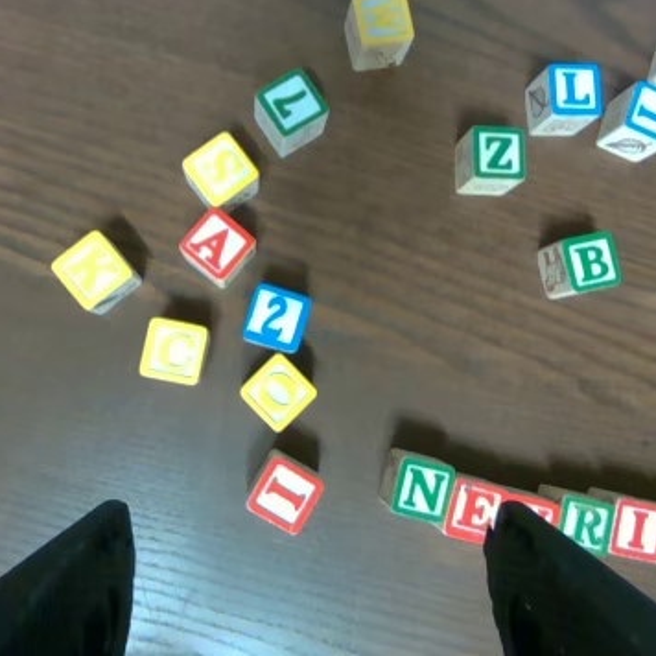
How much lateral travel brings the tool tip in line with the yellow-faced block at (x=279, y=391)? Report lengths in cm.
left by 1.4 cm
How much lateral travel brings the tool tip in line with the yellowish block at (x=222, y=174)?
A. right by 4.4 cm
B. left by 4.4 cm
B.
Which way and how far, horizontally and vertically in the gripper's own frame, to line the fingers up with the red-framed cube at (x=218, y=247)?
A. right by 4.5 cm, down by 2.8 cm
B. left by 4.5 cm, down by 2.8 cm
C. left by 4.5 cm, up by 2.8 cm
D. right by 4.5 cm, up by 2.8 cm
B.
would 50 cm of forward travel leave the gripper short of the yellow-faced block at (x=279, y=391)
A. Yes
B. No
B.
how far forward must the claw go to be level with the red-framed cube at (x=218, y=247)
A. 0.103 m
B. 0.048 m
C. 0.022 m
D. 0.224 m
D.
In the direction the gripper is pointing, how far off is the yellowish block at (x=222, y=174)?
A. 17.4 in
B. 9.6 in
B.
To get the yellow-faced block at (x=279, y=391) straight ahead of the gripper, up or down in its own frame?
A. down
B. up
A.
